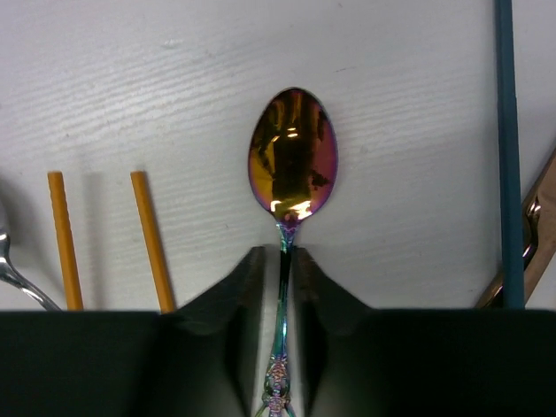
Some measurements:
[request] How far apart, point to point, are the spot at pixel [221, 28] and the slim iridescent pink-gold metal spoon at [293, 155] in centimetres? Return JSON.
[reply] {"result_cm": 5.7}
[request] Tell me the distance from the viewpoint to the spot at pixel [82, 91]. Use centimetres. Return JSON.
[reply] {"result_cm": 13.9}
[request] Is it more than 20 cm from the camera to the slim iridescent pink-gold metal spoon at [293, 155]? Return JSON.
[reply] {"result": false}
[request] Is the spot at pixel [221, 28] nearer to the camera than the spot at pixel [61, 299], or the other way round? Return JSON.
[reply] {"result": "spot at pixel [221, 28]"}
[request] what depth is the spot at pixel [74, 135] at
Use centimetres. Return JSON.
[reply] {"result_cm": 14.3}
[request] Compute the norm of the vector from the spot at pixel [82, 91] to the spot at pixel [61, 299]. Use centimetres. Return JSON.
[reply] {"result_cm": 9.2}
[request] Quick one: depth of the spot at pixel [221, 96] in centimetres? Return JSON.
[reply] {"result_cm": 13.8}
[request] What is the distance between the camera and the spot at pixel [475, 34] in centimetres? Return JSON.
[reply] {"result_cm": 13.1}
